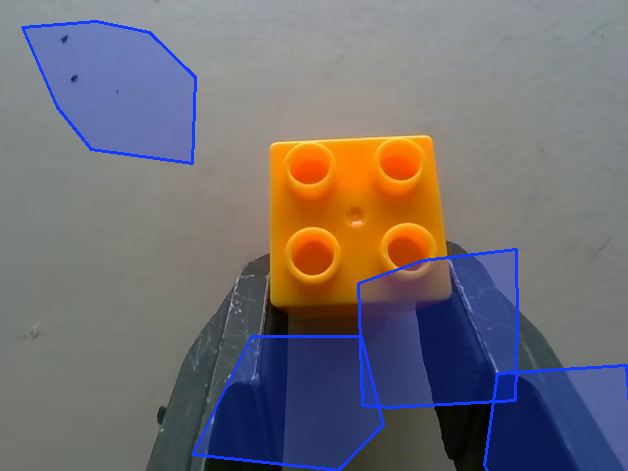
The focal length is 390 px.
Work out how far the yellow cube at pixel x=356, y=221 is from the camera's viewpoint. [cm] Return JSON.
{"estimate_cm": 7.3}
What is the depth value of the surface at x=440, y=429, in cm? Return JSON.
{"estimate_cm": 7.3}
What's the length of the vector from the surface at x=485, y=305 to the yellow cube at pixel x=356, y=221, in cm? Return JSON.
{"estimate_cm": 2.7}
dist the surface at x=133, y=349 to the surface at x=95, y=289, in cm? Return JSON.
{"estimate_cm": 2.0}
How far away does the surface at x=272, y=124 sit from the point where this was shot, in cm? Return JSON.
{"estimate_cm": 11.3}
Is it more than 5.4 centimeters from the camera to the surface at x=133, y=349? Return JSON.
{"estimate": true}
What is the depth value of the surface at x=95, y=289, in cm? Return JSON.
{"estimate_cm": 10.3}
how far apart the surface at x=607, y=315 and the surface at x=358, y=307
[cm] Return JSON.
{"estimate_cm": 6.7}
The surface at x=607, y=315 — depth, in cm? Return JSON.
{"estimate_cm": 9.7}
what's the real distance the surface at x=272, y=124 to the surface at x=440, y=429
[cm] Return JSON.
{"estimate_cm": 8.8}
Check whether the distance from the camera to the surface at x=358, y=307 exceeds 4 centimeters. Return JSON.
{"estimate": true}
